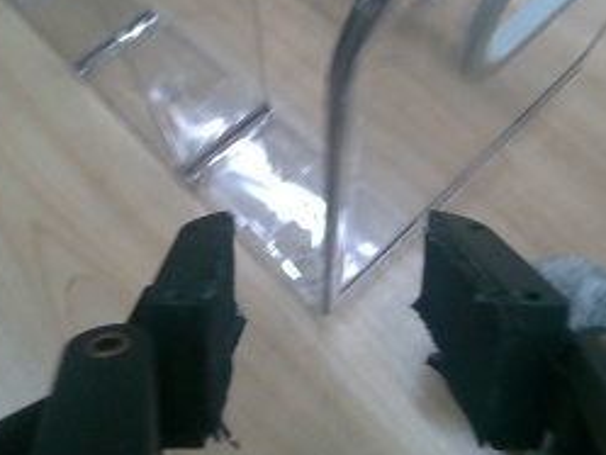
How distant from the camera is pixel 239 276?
0.196 m

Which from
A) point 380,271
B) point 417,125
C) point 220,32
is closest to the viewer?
point 380,271

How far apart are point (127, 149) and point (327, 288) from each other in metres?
0.102

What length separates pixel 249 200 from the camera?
208mm

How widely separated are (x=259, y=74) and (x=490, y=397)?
7.35 inches

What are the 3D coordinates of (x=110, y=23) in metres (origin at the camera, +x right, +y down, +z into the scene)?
(-0.092, -0.098, 0.247)

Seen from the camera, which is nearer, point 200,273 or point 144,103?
point 200,273

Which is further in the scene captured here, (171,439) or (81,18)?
(81,18)

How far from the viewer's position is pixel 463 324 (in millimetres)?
84

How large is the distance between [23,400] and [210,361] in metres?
0.142

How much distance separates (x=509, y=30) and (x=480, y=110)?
1.81 inches

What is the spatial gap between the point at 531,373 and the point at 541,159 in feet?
0.512

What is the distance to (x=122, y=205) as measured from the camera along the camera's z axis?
209 mm

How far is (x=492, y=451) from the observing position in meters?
0.170

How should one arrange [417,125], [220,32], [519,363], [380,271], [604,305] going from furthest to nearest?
[220,32] > [417,125] > [380,271] > [604,305] > [519,363]

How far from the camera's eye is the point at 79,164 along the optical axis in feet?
0.714

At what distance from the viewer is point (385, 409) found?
176 millimetres

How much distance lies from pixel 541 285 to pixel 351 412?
0.374ft

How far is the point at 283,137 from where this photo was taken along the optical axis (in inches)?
8.60

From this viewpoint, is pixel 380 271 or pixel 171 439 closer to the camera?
pixel 171 439

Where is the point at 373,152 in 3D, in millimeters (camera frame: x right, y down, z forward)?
(28, -30, 214)

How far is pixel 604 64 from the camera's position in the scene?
0.226 meters

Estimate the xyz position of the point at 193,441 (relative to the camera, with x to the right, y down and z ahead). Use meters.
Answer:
(-0.016, 0.031, 0.076)
